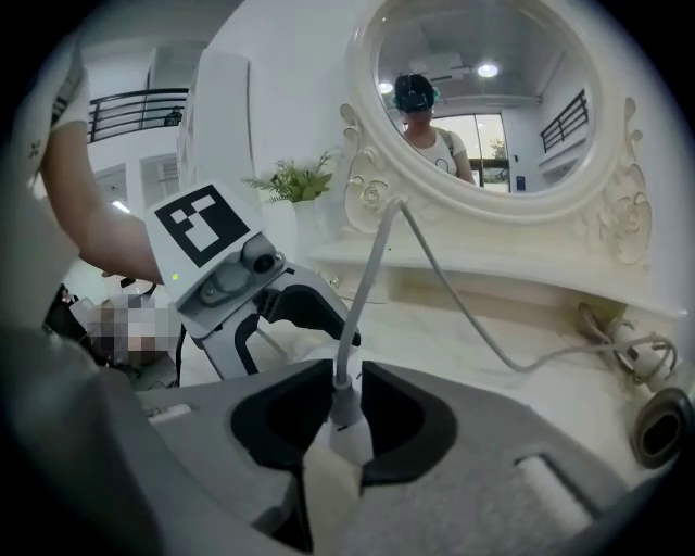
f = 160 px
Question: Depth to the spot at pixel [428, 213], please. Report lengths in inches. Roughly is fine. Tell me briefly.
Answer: About 11 inches from the camera.

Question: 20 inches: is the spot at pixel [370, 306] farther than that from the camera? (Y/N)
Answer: N.

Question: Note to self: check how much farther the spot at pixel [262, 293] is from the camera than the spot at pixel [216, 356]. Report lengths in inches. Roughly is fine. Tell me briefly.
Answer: It's 2 inches farther away.

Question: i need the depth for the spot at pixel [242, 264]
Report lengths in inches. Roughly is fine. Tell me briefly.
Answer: About 4 inches from the camera.

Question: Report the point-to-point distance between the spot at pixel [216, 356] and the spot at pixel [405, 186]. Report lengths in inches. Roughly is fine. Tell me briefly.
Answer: Best guess: 14 inches.

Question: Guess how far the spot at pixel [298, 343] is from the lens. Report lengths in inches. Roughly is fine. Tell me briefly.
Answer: Depth: 9 inches.

